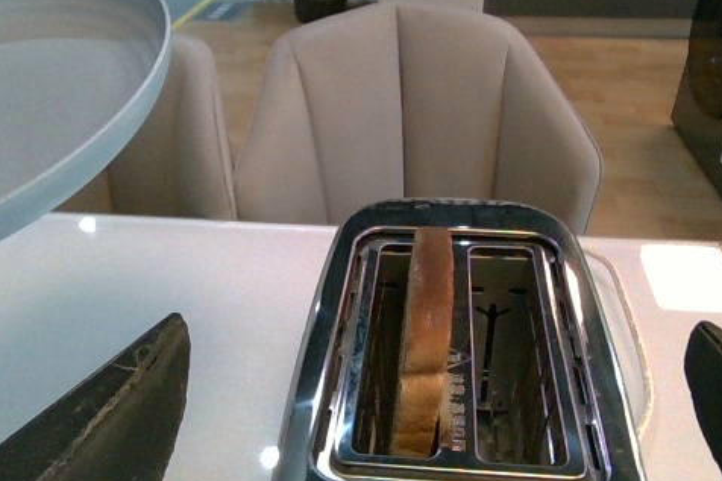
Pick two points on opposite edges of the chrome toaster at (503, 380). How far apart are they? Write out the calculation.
Real size ~ 15.4 cm
Opposite edges: (293, 380), (622, 380)
Apparent size = 622 - 293 = 329 px
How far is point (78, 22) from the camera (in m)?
0.302
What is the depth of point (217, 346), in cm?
56.1
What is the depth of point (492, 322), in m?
0.395
